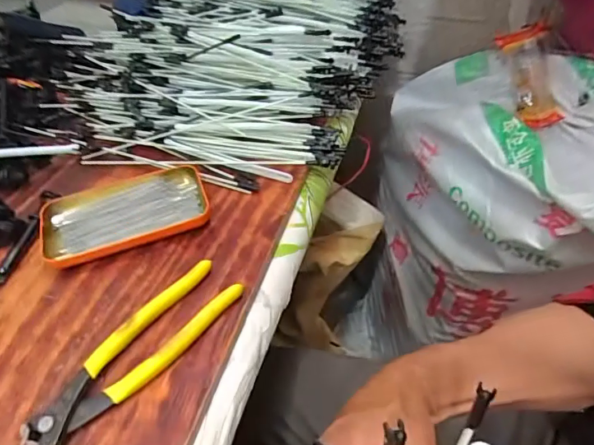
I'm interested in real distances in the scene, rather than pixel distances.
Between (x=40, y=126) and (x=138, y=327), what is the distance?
12.11 inches

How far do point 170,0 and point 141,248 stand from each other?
38.2cm

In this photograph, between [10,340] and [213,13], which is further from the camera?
[213,13]

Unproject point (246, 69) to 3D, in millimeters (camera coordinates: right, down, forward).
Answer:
(-56, -169, 488)

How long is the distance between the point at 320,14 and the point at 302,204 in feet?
0.923

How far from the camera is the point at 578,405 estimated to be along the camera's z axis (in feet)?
1.115

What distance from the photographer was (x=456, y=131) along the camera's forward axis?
63.6 cm

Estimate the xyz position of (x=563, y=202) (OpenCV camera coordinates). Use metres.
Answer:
(0.288, -0.022, 0.496)

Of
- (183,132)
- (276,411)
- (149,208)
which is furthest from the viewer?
(276,411)

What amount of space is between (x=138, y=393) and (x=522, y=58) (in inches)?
25.45

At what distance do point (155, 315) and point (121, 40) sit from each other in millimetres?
333

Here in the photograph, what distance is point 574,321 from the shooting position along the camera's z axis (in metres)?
0.340

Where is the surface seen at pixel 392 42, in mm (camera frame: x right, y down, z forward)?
(132, -249, 617)

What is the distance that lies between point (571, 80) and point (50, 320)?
0.714 meters

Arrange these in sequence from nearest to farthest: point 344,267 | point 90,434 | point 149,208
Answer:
1. point 90,434
2. point 149,208
3. point 344,267

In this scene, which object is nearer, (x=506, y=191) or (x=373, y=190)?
(x=506, y=191)

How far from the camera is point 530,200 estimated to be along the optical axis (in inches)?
21.69

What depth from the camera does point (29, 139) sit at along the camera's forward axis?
1.600 ft

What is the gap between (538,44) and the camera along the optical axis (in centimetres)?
64.0

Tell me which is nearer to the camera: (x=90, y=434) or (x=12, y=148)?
(x=90, y=434)

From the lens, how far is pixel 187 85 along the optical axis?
49.0 cm

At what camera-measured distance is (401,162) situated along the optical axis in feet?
2.510

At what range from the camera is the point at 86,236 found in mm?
401
